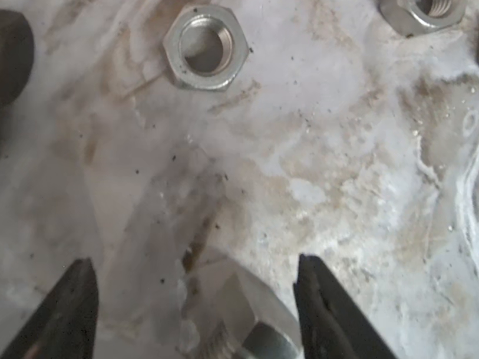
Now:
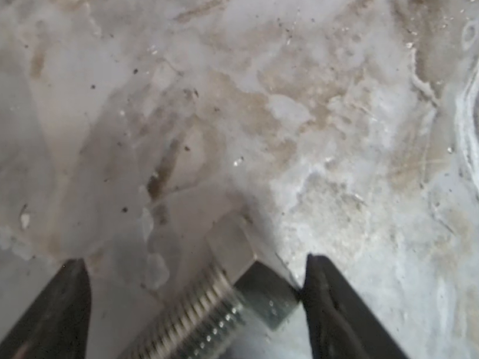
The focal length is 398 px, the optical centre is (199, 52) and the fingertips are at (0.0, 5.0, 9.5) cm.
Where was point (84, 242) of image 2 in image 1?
[127, 309]
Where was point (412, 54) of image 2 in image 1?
[418, 141]
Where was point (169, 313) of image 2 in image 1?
out of view
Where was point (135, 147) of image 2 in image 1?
[172, 225]
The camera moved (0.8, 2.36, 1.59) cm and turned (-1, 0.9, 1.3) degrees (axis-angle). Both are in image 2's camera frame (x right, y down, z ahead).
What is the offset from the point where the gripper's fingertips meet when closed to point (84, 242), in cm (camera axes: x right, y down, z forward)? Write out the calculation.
In image 1: (127, 309)
Lens distortion: small, but non-square pixels can throw off triangulation
Depth by eye ≈ 10.2 cm
Right of the camera ≈ -2.9 cm
Down from the camera ≈ 4.5 cm
From the fingertips = (right, down, depth) - fingertips = (-2.9, 4.5, 10.2) - (0.0, 5.0, 9.5) = (-2.9, -0.5, 0.7) cm
If I closed now, would that point be between the fingertips? maybe
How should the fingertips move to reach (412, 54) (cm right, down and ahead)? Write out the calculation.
In image 1: (418, 141)
Lens distortion: small, but non-square pixels can throw off triangulation
Depth by eye ≈ 12.1 cm
Right of the camera = (x - centre x) * depth / focal length = (412 - 199) * 12.1 / 398 = 6.5 cm
Down from the camera = (y - centre y) * depth / focal length = (54 - 52) * 12.1 / 398 = 0.1 cm
From the fingertips = (right, down, depth) - fingertips = (6.5, 0.1, 12.1) - (0.0, 5.0, 9.5) = (6.5, -4.9, 2.6) cm
If I closed now, would that point be between the fingertips? no
